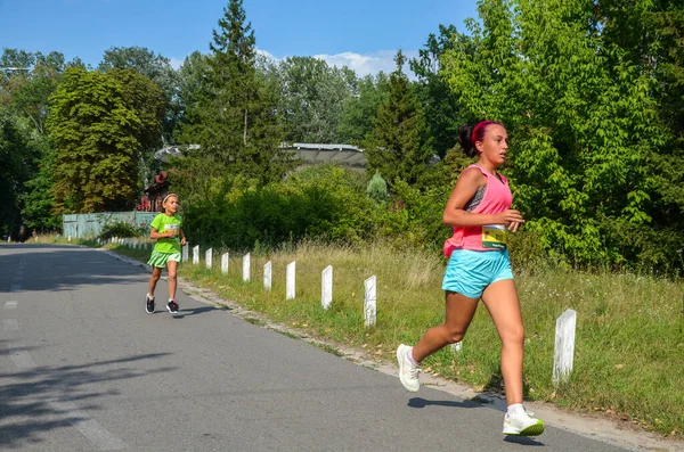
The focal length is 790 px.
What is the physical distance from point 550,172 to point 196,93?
3760cm

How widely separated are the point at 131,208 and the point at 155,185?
9.13m

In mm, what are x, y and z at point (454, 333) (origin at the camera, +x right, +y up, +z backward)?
(765, -730, -5375)

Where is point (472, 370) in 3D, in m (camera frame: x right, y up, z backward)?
(1.23, -1.37, -7.46)

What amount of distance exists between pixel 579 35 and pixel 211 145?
114ft

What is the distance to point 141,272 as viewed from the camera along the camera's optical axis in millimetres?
21469

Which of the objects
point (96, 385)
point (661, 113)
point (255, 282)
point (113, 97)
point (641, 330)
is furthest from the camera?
point (113, 97)

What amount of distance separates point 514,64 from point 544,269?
7.84 m

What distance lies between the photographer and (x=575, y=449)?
4.98m

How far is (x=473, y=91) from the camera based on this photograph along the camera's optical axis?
24891mm

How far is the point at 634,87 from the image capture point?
21656 mm

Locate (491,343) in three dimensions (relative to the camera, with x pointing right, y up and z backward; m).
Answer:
(1.61, -1.26, -8.45)

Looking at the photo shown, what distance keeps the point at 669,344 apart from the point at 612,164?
1303cm

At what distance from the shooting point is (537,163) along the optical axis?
2162cm

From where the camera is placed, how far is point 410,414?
5777mm

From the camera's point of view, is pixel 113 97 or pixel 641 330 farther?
pixel 113 97

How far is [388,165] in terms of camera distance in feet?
185

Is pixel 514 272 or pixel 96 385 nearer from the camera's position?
pixel 96 385

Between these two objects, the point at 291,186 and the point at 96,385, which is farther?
the point at 291,186

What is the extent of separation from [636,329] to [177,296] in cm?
844

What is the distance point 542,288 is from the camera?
12.8m

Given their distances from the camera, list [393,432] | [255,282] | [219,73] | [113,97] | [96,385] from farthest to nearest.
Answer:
[113,97] → [219,73] → [255,282] → [96,385] → [393,432]

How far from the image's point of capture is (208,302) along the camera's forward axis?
13.9 m
